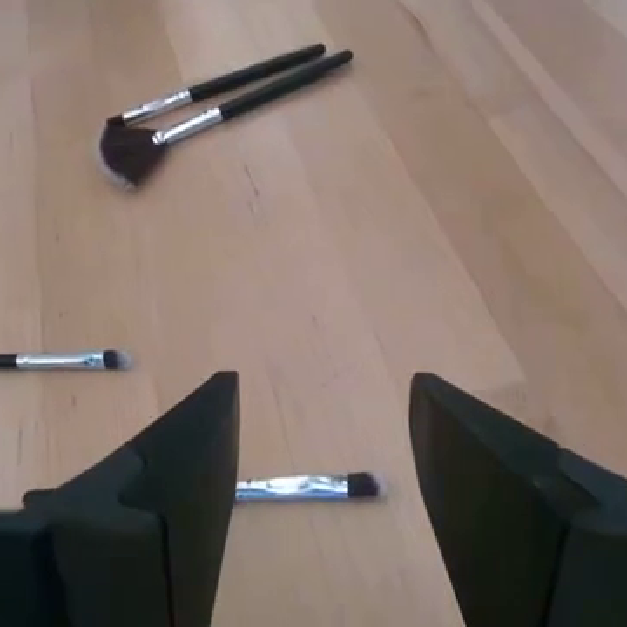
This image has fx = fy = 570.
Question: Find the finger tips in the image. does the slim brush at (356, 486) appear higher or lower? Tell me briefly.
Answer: The slim brush at (356, 486) is lower in the image.

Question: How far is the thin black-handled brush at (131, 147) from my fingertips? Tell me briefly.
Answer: 23.8 cm from the fingertips.

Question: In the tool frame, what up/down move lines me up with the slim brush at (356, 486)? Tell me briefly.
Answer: Move 7.2 cm down.

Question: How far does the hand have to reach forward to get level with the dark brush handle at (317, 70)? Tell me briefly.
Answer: 25.3 cm.

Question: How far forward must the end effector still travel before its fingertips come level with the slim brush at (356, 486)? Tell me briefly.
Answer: The slim brush at (356, 486): 7.0 cm.

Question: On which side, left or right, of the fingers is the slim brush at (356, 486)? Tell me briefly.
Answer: Right, as far as I can tell.

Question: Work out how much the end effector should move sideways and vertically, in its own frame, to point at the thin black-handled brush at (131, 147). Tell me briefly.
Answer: Move 9.0 cm to the left and 3.2 cm up.

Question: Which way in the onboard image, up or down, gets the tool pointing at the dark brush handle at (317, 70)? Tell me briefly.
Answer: Up, in its own frame.

